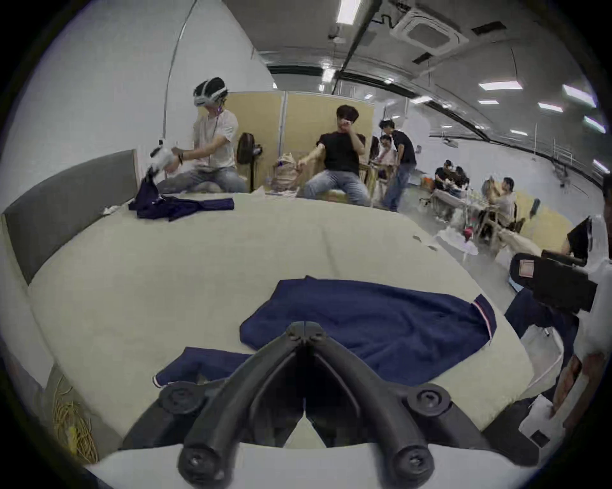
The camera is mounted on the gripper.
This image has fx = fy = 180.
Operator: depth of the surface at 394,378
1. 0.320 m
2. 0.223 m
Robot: 2
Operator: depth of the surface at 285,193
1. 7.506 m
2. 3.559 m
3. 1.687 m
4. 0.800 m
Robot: 3
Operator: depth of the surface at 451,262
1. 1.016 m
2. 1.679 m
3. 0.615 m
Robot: 3
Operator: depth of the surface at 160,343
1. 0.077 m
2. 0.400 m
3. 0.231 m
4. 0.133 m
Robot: 3
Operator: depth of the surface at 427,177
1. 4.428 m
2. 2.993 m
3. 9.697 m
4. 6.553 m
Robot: 4
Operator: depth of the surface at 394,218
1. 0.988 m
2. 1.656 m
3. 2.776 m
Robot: 1
